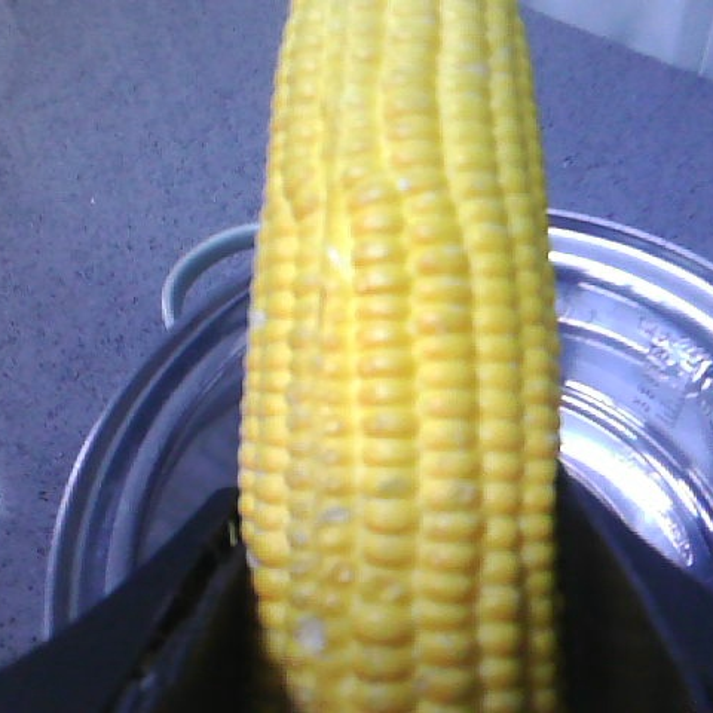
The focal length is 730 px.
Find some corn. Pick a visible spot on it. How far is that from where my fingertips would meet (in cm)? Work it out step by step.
Where the fingertips would meet: at (401, 539), depth ≈ 11.7 cm
Corn: at (403, 397), depth ≈ 9.0 cm
Ahead = object depth - fingertip depth = 9.0 - 11.7 = -2.7 cm
Right of the fingertips ≈ 0.0 cm
Down from the fingertips ≈ -2.5 cm
Straight-line distance = √(ahead² + right² + down²) = √((-2.7)² + 0.0² + (-2.5)²) = 3.7 cm
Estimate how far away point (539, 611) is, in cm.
8.2
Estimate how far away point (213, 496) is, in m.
0.106
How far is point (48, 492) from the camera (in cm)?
37.3
